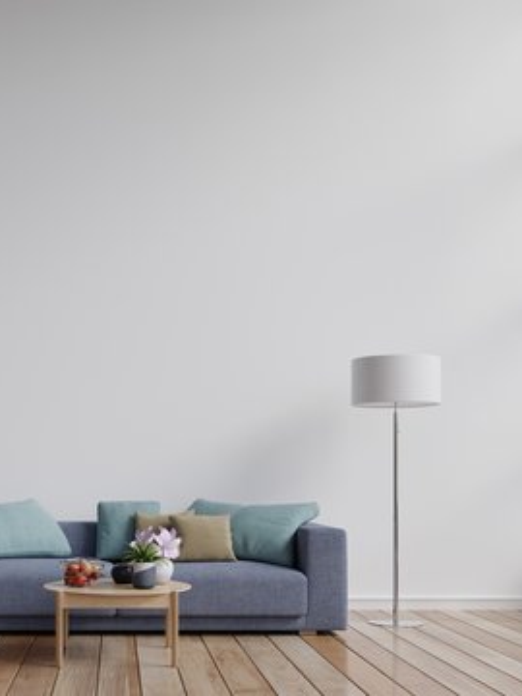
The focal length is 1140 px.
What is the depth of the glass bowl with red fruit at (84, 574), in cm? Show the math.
Edges: (62, 573), (101, 573)
True size ≈ 18.4 cm
Apparent size = 101 - 62 = 39 px
Distance from the camera = focal length × true size / apparent size = 1140 × 18.4 / 39 = 537.8 cm
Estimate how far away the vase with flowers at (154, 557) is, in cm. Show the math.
Edges: (150, 527), (150, 588)
True size ≈ 29.2 cm
Apparent size = 588 - 527 = 61 px
Distance from the camera = focal length × true size / apparent size = 1140 × 29.2 / 61 = 545.7 cm
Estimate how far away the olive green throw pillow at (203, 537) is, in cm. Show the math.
Edges: (171, 525), (230, 525)
True size ≈ 33.3 cm
Apparent size = 230 - 171 = 59 px
Distance from the camera = focal length × true size / apparent size = 1140 × 33.3 / 59 = 643.4 cm
